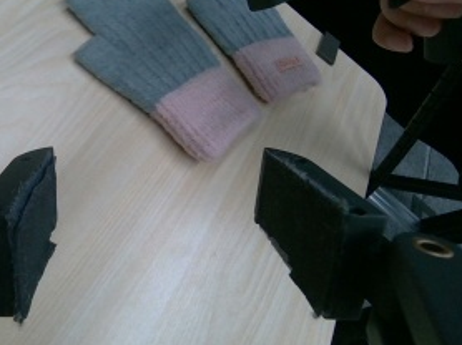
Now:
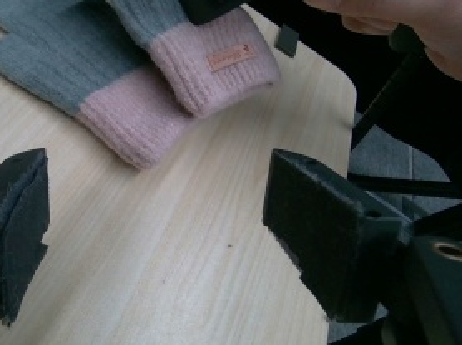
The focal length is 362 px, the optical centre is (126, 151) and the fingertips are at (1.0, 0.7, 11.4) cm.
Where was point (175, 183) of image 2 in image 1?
[225, 175]
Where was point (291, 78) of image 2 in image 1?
[328, 86]
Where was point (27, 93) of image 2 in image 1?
[111, 90]
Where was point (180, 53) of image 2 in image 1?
[256, 61]
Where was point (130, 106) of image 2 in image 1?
[196, 108]
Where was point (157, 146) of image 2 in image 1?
[217, 145]
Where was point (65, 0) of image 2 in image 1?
[140, 5]
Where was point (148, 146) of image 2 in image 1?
[211, 144]
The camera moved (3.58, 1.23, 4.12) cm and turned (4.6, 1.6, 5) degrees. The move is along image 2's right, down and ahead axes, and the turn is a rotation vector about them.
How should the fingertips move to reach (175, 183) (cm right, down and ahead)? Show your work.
In image 1: (225, 175)
Lens distortion: small
With the camera's turn undone = (225, 175) rotated by (-4.6, -1.6, -5) degrees = (218, 196)
Disparity in x = 218 − 175 = 43 px
Pixels from centre = 218 − 126 = 92 px
Depth = (focal length × move right − pixels from centre × move ahead) / disparity = (362 × 3.58 − 92 × 4.12) / 43 = (1295.96 − 379.04) / 43 = 916.92 / 43 = 21.3 cm
Right of the camera = (x − centre x) × depth / focal length = (175 − 126) × 21.3 / 362 = 2.9 cm
Down from the camera = (y − centre y) × depth / focal length = (183 − 151) × 21.3 / 362 = 1.9 cm
From the fingertips = (right, down, depth) − fingertips = (2.9, 1.9, 21.3) − (1.0, 0.7, 11.4) = (1.9, 1.2, 9.9) cm
If I closed now, would that point be between the fingertips? no
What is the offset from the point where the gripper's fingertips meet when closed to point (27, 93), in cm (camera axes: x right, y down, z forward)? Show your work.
In image 1: (111, 90)
Lens distortion: small
With the camera's turn undone = (111, 90) rotated by (-4.6, -1.6, -5) degrees = (97, 121)
Disparity in x = 97 − 27 = 70 px
Pixels from centre = 97 − 126 = -29 px
Depth = (focal length × move right − pixels from centre × move ahead) / disparity = (362 × 3.58 − (-29) × 4.12) / 70 = (1295.96 − (-119.48)) / 70 = 1415.44 / 70 = 20.2 cm
Right of the camera = (x − centre x) × depth / focal length = (27 − 126) × 20.2 / 362 = -5.5 cm
Down from the camera = (y − centre y) × depth / focal length = (93 − 151) × 20.2 / 362 = -3.2 cm
From the fingertips = (right, down, depth) − fingertips = (-5.5, -3.2, 20.2) − (1.0, 0.7, 11.4) = (-6.5, -3.9, 8.8) cm
If I closed now, would that point be between the fingertips? no
